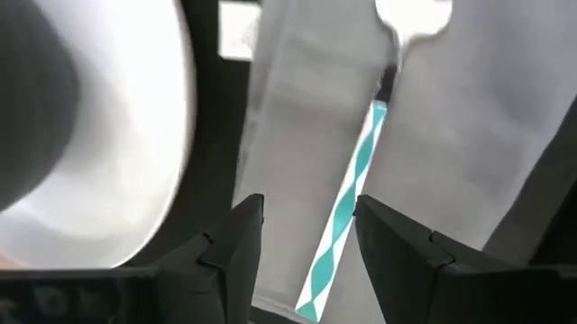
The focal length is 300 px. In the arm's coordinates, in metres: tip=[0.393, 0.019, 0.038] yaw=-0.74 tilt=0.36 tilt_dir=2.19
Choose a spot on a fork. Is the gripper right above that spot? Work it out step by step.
Fork: at (355, 180)
Spot straight below the gripper: (338, 176)
Offset right in the picture: about 0.008 m
Offset up in the picture: about -0.002 m
Picture right, in the arm's axes = (cos(yaw), sin(yaw)) = (cos(-0.74), sin(-0.74)) = (0.738, -0.674)
Picture up, in the arm's axes = (-sin(yaw), cos(yaw)) = (0.674, 0.738)
Move = offset right * picture right + offset up * picture up = 0.008 * (0.738, -0.674) + (-0.002) * (0.674, 0.738) = (0.005, -0.007) m
Target = tip + move = (0.393, 0.019) + (0.005, -0.007) = (0.398, 0.012) m
Length of the move = sqrt(0.005^2 + (-0.007)^2) = 0.009 m
Lined up (within 0.02 m)? 0.009 < 0.02, so yes
